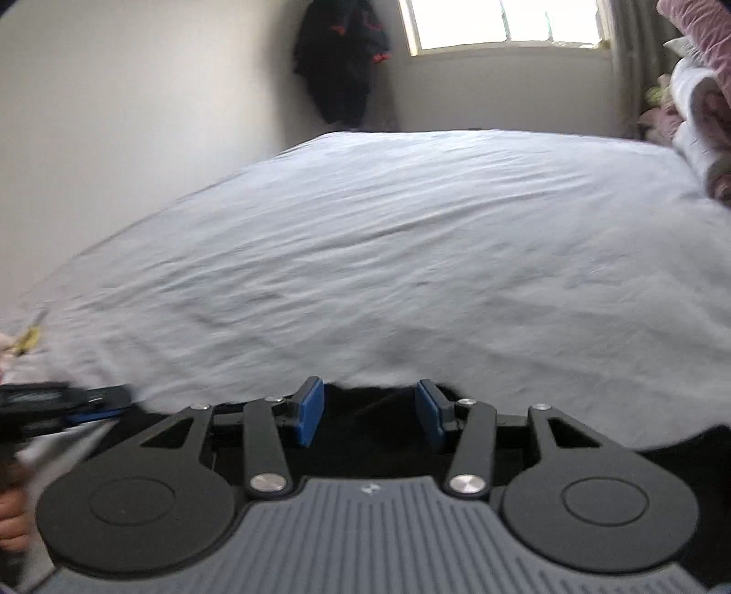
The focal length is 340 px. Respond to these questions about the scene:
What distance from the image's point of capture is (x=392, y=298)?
0.283 meters

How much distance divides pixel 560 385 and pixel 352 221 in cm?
35.4

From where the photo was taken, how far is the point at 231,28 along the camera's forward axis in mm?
1419

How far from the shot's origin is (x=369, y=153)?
3.063ft

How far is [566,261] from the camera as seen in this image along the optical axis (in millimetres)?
283

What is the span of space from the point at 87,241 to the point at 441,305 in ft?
5.618

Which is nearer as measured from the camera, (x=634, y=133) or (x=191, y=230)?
(x=191, y=230)

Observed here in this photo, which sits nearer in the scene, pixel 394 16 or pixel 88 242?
pixel 88 242

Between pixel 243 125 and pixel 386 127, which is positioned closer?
pixel 243 125

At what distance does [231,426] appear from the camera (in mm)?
83

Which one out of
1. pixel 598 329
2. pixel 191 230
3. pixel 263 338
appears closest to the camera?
pixel 598 329

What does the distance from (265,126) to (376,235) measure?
1.895 meters

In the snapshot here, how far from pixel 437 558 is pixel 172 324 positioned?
35.7cm

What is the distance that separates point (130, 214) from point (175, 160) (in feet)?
1.231

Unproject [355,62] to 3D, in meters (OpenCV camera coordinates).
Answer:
(-0.087, -1.540, 1.780)

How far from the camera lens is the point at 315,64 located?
1800 millimetres

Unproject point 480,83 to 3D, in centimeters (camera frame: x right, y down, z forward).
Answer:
(72.3, -142.2, 177.6)

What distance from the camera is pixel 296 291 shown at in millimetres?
322

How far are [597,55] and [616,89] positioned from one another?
249mm

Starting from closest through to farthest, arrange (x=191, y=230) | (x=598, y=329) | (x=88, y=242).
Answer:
(x=598, y=329) < (x=191, y=230) < (x=88, y=242)

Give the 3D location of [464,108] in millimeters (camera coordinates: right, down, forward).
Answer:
(635, -1295, 1924)

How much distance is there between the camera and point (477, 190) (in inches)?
19.49

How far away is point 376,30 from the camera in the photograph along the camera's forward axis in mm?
1735
